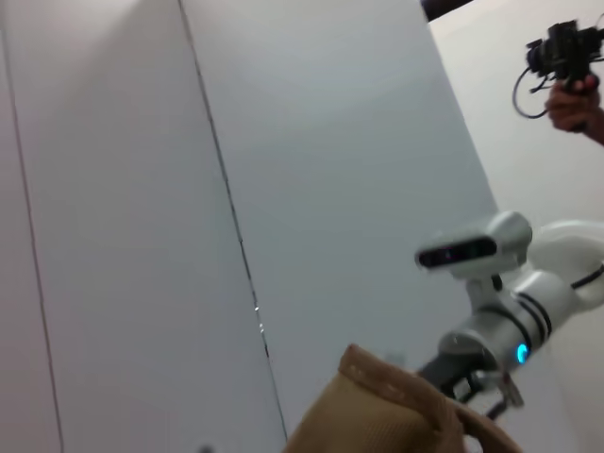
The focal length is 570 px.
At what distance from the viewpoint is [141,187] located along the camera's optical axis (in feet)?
2.742

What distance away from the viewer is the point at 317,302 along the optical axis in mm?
929

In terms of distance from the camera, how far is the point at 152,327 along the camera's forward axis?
30.22 inches

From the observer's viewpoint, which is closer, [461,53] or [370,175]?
[370,175]

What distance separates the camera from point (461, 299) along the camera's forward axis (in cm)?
82.8

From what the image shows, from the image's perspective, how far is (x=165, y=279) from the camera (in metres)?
0.820

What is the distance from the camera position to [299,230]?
95.7 centimetres

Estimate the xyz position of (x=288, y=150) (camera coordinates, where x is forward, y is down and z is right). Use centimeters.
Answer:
(98.0, -13.4, -1.3)

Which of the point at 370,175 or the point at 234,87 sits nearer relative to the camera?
the point at 370,175

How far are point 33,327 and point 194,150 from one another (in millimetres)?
457

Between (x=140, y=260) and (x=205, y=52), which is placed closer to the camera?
(x=140, y=260)

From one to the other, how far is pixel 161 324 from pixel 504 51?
1869 mm

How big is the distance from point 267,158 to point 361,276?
0.268 metres

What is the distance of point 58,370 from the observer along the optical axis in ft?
2.053

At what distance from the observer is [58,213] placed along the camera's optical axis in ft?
2.249

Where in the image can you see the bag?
[377,405]

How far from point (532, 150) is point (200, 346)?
62.20 inches

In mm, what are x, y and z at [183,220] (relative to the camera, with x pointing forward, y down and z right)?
(898, -14, -175)
